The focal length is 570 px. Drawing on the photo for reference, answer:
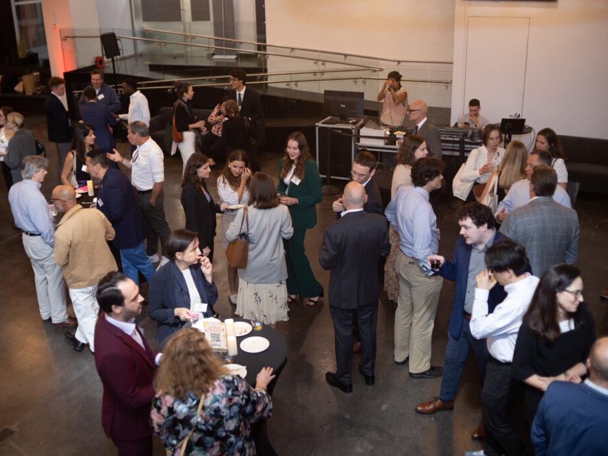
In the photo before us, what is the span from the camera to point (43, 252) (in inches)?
205

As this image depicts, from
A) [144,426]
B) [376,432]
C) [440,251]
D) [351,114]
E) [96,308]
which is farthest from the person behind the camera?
[351,114]

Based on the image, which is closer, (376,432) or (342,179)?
(376,432)

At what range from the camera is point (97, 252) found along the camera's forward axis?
4735 millimetres

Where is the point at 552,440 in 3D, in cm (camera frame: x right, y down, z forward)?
(113, 97, 263)

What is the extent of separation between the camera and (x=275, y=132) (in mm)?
11298

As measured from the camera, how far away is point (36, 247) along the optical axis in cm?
517

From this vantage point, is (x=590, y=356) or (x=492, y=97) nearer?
(x=590, y=356)

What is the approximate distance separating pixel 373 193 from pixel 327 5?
29.2 feet

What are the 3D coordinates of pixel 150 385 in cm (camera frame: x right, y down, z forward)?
(-87, 89, 323)

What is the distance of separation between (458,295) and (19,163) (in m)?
5.96

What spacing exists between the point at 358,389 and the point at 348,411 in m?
0.27

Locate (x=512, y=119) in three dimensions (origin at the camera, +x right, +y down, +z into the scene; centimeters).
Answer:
(302, -158, 835)

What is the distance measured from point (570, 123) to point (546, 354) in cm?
687

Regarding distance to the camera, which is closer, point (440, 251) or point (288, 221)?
point (288, 221)

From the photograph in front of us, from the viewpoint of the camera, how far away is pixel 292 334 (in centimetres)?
529

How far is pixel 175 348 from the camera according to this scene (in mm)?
2648

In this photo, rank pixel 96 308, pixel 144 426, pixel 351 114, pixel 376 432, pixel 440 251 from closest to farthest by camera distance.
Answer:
pixel 144 426, pixel 376 432, pixel 96 308, pixel 440 251, pixel 351 114

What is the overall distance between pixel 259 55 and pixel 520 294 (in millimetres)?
10596

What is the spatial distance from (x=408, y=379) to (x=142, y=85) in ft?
35.6

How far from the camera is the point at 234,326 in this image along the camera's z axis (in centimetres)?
382

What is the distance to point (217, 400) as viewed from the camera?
8.58ft

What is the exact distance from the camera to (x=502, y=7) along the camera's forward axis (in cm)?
874
